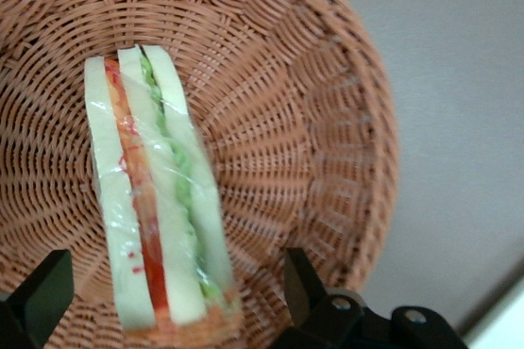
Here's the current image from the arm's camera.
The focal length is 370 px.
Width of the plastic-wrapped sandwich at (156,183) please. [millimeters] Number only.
50
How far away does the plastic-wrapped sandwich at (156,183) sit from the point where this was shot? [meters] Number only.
0.155
